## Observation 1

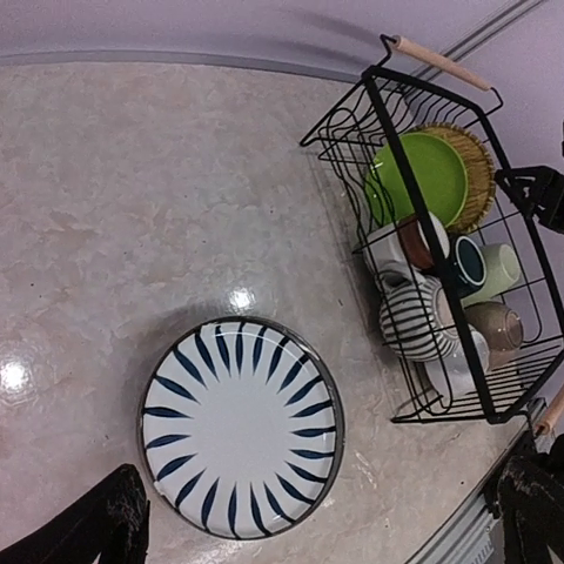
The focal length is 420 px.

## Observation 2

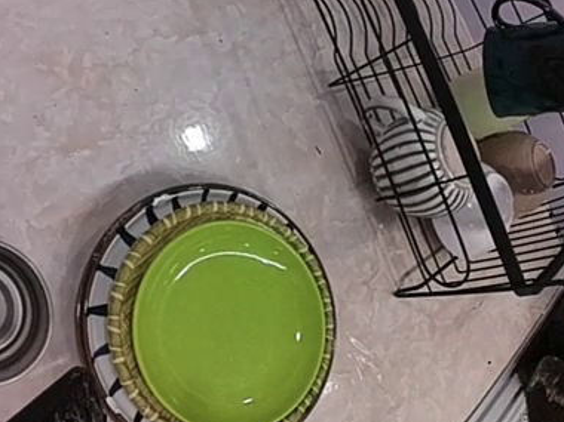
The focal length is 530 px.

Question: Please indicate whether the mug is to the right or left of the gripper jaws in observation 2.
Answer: right

